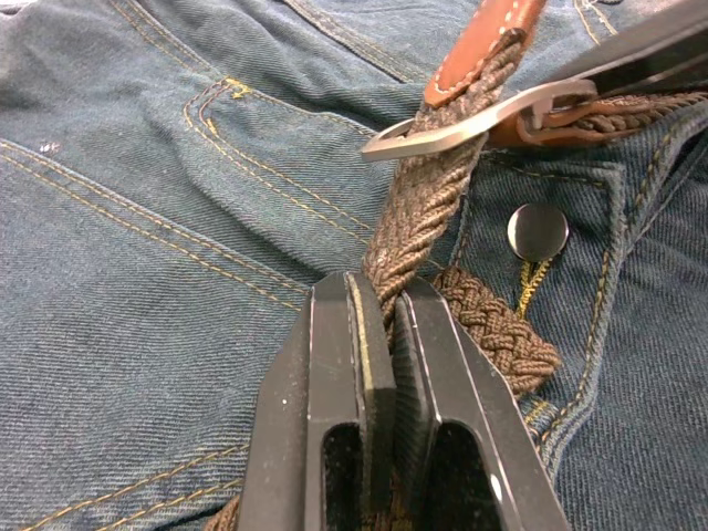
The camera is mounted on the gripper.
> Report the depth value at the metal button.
10.9 cm.
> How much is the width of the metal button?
1.4 cm.
